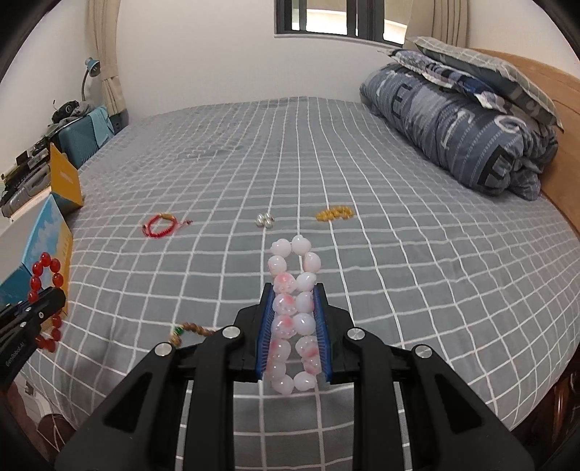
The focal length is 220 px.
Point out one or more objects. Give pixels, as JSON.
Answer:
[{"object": "pink bead bracelet", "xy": [292, 315]}]

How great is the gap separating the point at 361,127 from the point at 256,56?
668mm

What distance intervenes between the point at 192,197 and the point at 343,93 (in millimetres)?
1020

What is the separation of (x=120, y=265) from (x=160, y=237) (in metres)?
0.083

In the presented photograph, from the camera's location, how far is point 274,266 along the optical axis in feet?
0.388

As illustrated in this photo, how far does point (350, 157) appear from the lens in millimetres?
581

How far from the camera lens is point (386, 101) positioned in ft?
2.483

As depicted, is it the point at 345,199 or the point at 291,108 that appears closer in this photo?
the point at 345,199

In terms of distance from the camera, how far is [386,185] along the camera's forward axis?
1.471ft

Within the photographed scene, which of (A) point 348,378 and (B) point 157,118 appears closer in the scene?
(A) point 348,378

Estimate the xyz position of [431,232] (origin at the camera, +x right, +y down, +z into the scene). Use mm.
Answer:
(223, -7, 320)

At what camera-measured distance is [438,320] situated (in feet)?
0.689

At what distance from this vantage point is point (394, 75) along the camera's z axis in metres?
0.707

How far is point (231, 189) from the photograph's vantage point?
0.431m

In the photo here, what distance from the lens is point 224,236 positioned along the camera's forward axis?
0.317 m

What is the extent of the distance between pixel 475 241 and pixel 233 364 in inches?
16.09

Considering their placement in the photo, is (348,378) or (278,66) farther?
(278,66)

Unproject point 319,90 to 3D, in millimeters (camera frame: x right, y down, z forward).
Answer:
(121, -770, 997)
